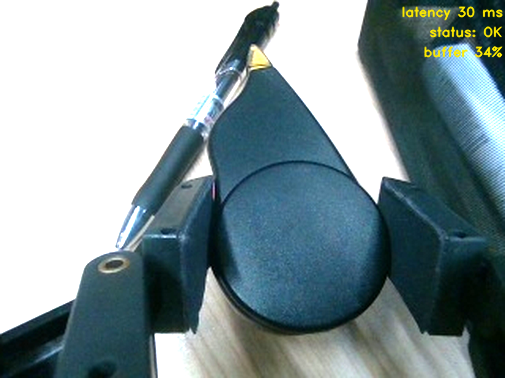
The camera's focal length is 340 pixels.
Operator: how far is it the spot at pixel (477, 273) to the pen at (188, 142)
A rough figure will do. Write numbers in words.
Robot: Eleven centimetres
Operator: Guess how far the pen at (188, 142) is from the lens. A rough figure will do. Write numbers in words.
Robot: Fourteen centimetres
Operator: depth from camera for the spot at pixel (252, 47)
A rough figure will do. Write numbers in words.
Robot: Sixteen centimetres
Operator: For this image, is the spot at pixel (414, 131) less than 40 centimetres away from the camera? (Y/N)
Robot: Y
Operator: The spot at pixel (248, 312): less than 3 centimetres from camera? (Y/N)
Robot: N
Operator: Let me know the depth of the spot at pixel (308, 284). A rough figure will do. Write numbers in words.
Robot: Eight centimetres
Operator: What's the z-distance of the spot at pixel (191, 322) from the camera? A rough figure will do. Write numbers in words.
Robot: Eight centimetres
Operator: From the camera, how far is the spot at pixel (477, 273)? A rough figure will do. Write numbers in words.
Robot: Seven centimetres
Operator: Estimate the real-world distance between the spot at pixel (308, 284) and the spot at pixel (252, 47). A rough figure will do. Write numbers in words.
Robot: Twelve centimetres
